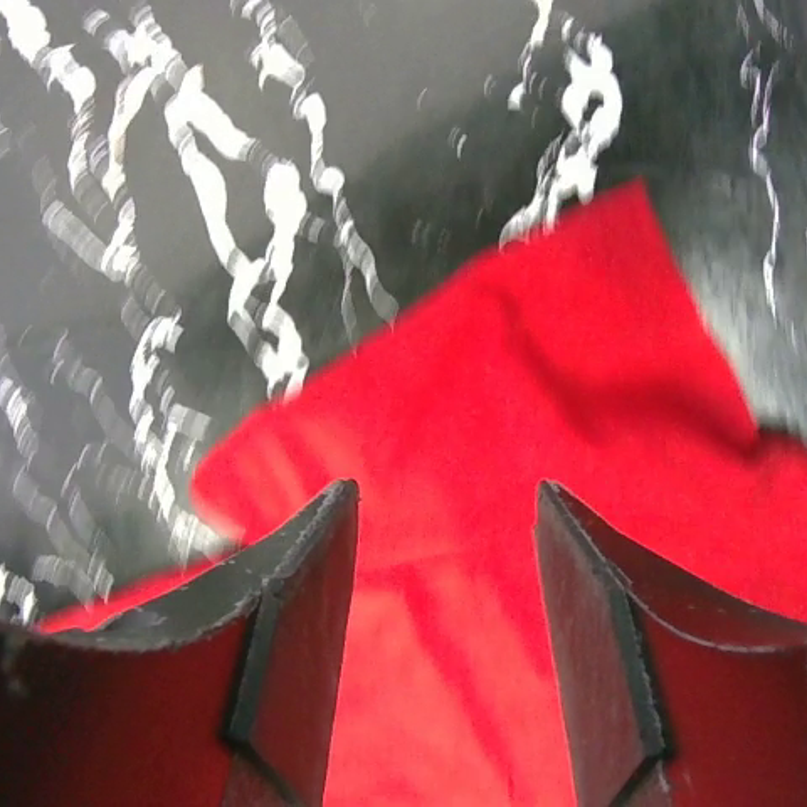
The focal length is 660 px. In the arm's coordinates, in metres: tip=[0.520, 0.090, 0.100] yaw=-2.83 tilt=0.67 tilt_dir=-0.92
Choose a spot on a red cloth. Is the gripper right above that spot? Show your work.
Red cloth: pixel (562, 362)
Spot straight below the gripper: (507, 409)
Gap right in the picture ≈ 0.018 m
Gap up in the picture ≈ 0.017 m
Picture right, in the arm's axes = (cos(yaw), sin(yaw)) = (cos(-2.83), sin(-2.83)) = (-0.952, -0.307)
Picture up, in the arm's axes = (-sin(yaw), cos(yaw)) = (0.307, -0.952)
Move = gap right × picture right + gap up × picture up = 0.018 × (-0.952, -0.307) + 0.017 × (0.307, -0.952) = (-0.012, -0.022) m
New position = tip + move = (0.520, 0.090) + (-0.012, -0.022) = (0.508, 0.068) m
Length of the move = √((-0.012)² + (-0.022)²) = 0.025 m
Lined up (within 0.02 m)? 0.025 ≥ 0.02, so no
